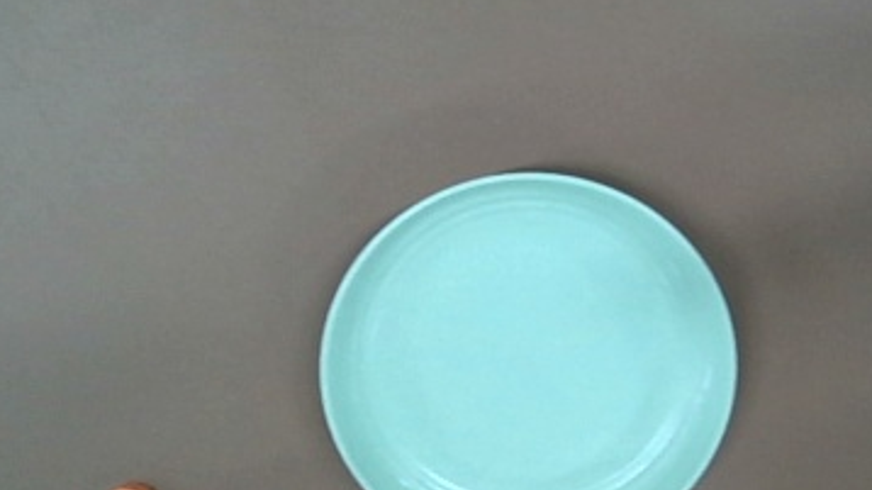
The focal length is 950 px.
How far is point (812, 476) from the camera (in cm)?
49.5
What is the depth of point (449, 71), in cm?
43.5
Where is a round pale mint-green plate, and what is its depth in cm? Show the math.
Pixel: (527, 354)
Edges: (320, 368), (734, 368)
Size in pixels = 734 - 320 = 414 px
Actual size: about 19.8 cm
Distance from the camera = focal length * actual size / size in pixels = 950 * 19.8 / 414 = 45.4 cm
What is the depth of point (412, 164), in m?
0.446
